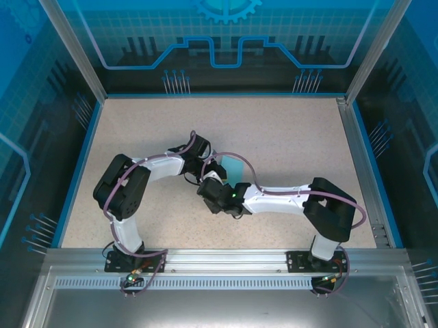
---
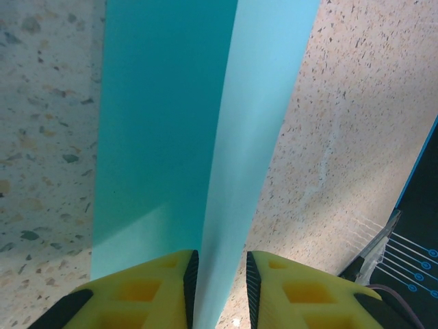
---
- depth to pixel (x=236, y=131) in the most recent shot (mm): 119
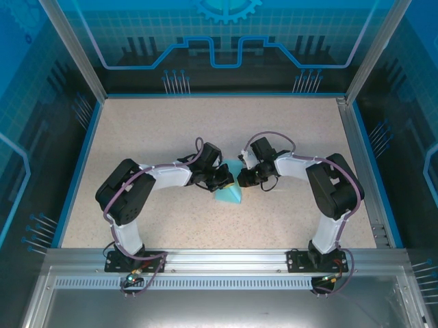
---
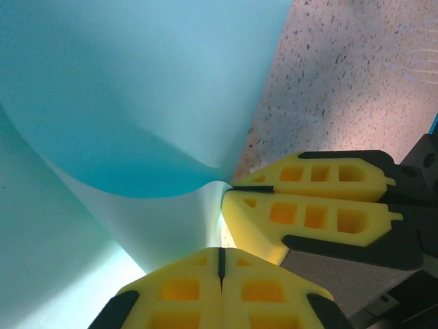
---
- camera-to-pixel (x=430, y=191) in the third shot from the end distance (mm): 547
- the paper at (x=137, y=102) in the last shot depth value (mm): 84
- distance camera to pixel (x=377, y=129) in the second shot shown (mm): 264
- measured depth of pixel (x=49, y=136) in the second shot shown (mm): 73
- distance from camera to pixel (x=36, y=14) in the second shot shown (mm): 61
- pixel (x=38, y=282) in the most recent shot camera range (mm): 84
